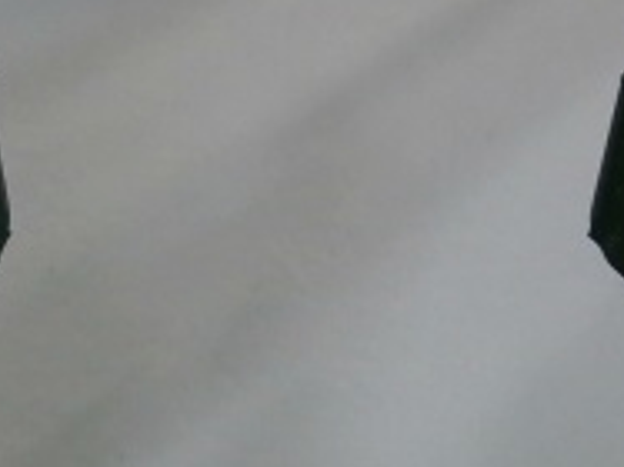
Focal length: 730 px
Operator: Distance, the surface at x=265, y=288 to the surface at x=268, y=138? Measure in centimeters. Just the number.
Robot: 4.2
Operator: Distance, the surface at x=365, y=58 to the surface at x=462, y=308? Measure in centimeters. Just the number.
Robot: 7.7
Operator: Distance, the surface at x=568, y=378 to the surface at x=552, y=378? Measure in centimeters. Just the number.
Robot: 0.4
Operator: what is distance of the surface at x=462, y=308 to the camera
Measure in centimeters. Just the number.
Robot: 18.0
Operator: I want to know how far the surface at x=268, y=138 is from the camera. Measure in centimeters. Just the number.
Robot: 19.0
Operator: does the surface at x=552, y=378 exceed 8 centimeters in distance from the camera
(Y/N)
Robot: Y.
